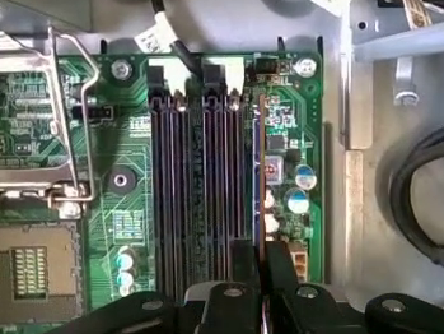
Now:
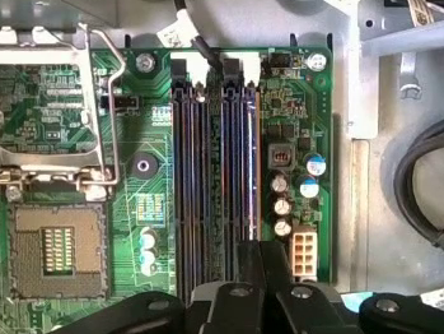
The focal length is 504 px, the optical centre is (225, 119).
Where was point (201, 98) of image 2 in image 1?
[181, 108]
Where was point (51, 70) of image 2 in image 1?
[20, 79]
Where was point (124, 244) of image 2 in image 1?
[100, 264]
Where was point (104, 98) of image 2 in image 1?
[78, 108]
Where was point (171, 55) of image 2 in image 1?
[149, 61]
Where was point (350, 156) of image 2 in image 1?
[343, 167]
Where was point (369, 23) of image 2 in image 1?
[362, 25]
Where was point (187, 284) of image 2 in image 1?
hidden
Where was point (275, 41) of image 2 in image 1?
[261, 45]
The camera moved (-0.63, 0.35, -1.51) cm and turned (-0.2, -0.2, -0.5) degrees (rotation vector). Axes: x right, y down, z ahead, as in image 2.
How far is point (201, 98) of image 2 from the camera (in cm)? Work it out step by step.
Match in image 1: (181, 108)
Lens distortion: small
With the camera's turn undone = (181, 108) rotated by (0.2, 0.2, 0.5) degrees = (183, 106)
Shift in x = 183 − 201 = -18 px
Pixels from centre = 183 − 225 = -42 px
Depth = (focal length × move right − pixels from centre × move ahead) ÷ shift = (504 × (-0.63) − (-42) × (-1.51)) ÷ (-18) = (-317.52 − 63.42) ÷ (-18) = -380.94 ÷ (-18) = 21.2 cm
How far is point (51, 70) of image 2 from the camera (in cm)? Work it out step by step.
Match in image 1: (20, 79)
Lens distortion: small
With the camera's turn undone = (20, 79) rotated by (0.2, 0.2, 0.5) degrees = (22, 76)
Shift in x = 22 − 51 = -29 px
Pixels from centre = 22 − 225 = -203 px
Depth = (focal length × move right − pixels from centre × move ahead) ÷ shift = (504 × (-0.63) − (-203) × (-1.51)) ÷ (-29) = (-317.52 − 306.53) ÷ (-29) = -624.05 ÷ (-29) = 21.5 cm
